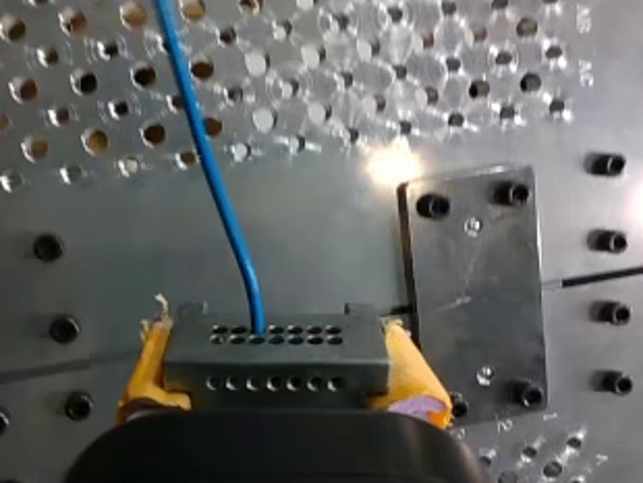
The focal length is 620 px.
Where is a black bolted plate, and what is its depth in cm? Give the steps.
Location: (471, 285)
Endpoints: (464, 171), (479, 421)
Size in pixels = sqrt((479 - 464)^2 + (421 - 171)^2) = 250 px
Physical size: about 9.9 cm
Depth = focal length * physical size / size in pixels = 620 * 9.9 / 250 = 24.6 cm
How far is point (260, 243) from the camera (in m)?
0.23
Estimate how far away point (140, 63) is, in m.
0.21
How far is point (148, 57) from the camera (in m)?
0.21
